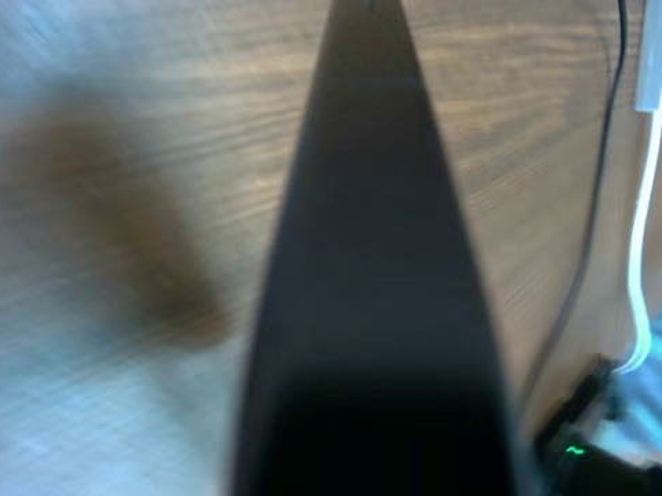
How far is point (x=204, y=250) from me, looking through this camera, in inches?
Looks like 6.6 in.
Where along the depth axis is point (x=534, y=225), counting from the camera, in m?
Roughly 0.321 m.
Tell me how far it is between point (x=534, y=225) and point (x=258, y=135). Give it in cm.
I'd say 23.5 cm.
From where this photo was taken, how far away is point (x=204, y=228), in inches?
6.6 in, roughly.
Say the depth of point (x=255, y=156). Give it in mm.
About 172 mm.
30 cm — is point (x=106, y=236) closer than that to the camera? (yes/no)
yes
